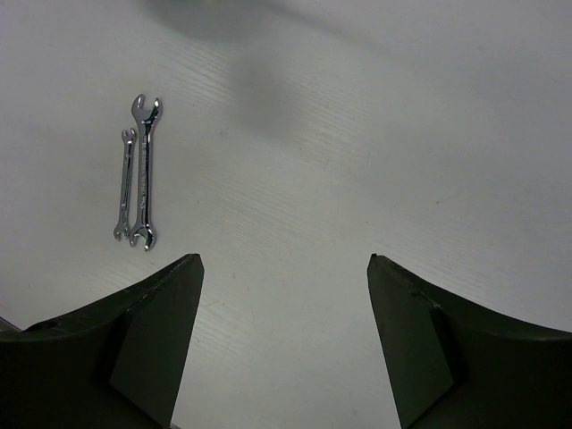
Depth of the surface at 97,352 from the viewer in meters?
Answer:
0.069
The surface at 336,52 from the surface at 240,170, distance in meters?
Answer:
0.139
What distance is there between the surface at 129,330 and the surface at 518,290 in meters?
Answer:
0.315
If I drew a straight line from the surface at 97,352 to the surface at 282,109, how long would it be in meters?
Answer:
0.286
Camera-to-surface at 129,330 range in meters?
Answer:
0.082
does the surface at 240,170 sit further than 0.1 metres away from the lens
Answer:
Yes.
Does the surface at 518,290 or the surface at 25,231 sit farther from the camera?
Answer:
surface at 25,231
